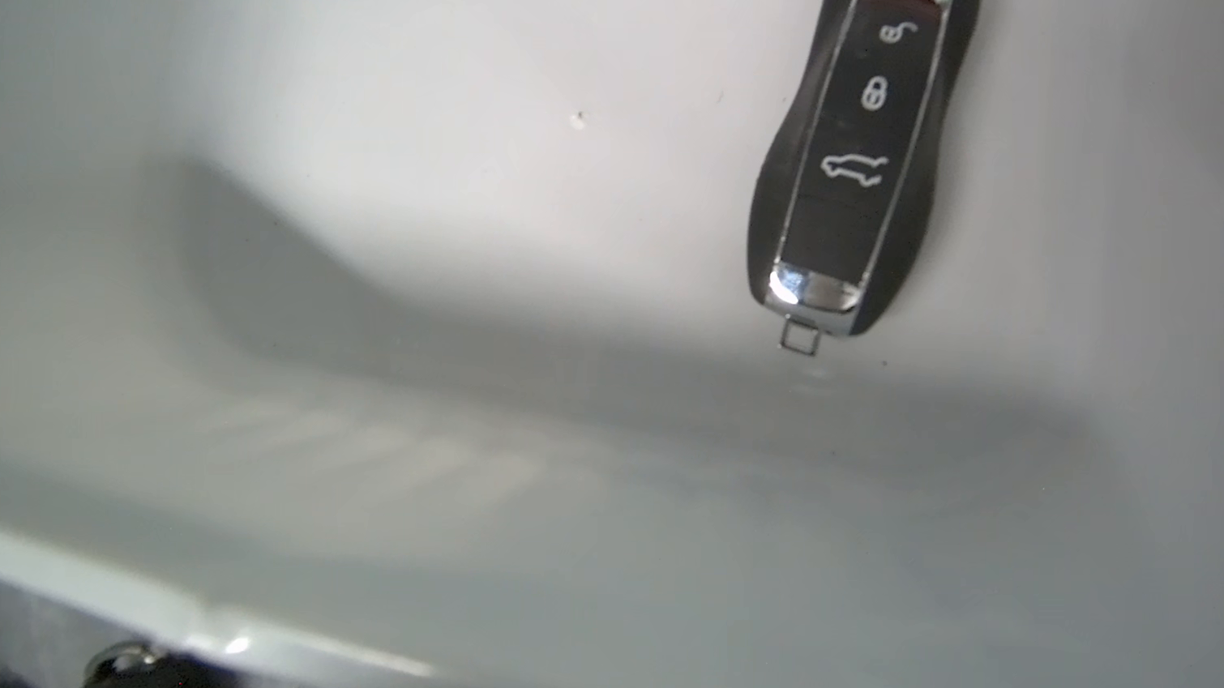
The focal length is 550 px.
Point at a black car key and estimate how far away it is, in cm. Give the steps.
Pixel: (846, 178)
Endpoints: (791, 107), (938, 152)
Apparent size = sqrt((938 - 791)^2 + (152 - 107)^2) = 154 px
Physical size: about 2.8 cm
Depth = focal length * physical size / apparent size = 550 * 2.8 / 154 = 10.0 cm
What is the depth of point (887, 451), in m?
0.111
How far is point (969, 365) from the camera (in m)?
0.110
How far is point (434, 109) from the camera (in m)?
0.135
